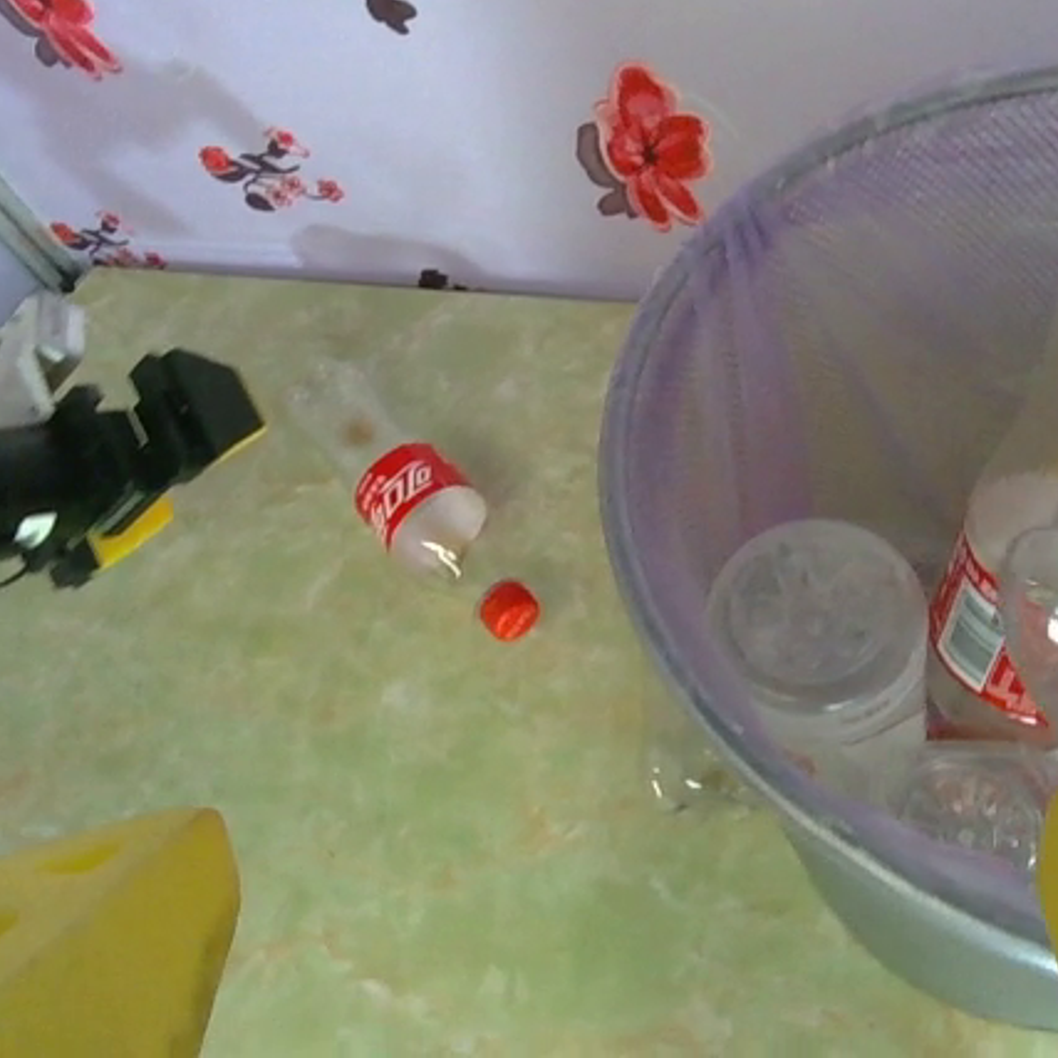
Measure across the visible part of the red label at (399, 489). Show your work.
Real size ≈ 5.7 cm
Opposite edges: (364, 517), (442, 456)
Size in pixels = √((442 − 364)² + (517 − 456)²) = 99 px
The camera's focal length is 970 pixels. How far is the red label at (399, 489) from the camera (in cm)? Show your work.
Depth = focal length × real size / size in pixels = 970 × 5.7 / 99 = 55.8 cm
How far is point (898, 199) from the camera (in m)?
0.319
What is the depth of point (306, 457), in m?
0.666
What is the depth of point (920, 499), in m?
0.394
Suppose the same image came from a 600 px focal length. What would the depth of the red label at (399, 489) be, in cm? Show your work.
Depth = focal length × real size / size in pixels = 600 × 5.7 / 99 = 34.5 cm
